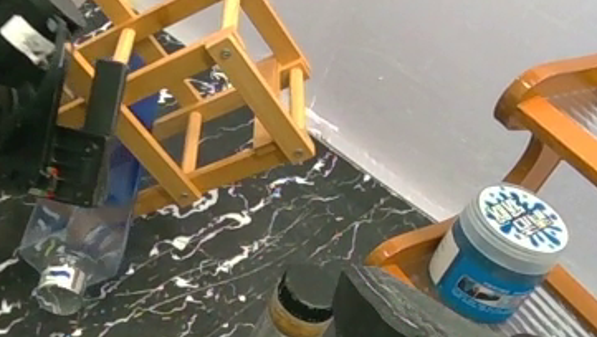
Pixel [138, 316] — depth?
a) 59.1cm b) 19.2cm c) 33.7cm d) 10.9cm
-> a
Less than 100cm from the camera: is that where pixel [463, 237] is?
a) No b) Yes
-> b
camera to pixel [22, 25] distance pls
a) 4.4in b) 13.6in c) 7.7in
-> b
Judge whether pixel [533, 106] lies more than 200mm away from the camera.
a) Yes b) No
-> a
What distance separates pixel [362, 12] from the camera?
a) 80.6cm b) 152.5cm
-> a
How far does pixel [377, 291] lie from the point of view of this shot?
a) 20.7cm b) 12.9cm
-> b
